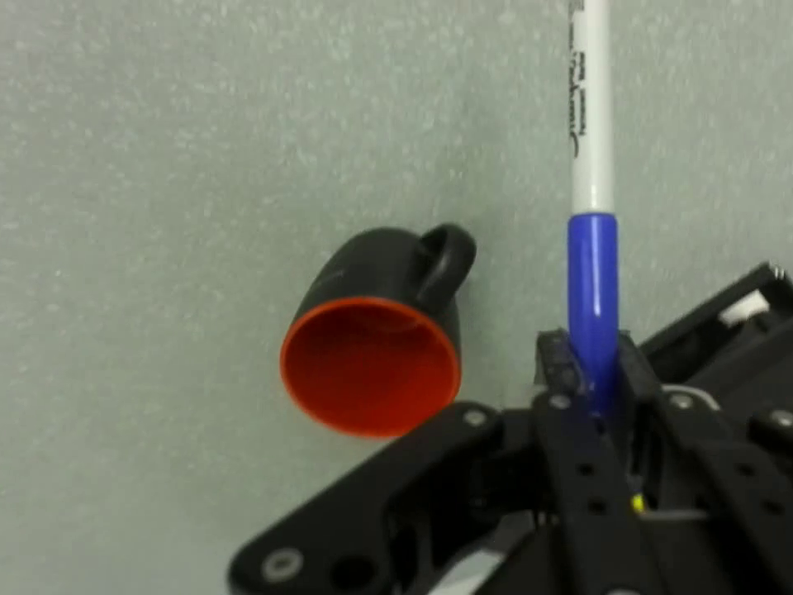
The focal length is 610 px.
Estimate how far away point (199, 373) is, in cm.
41.8
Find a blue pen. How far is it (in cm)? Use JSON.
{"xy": [591, 226], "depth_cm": 15.7}
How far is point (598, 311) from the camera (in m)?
0.15
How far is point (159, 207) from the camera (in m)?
0.35
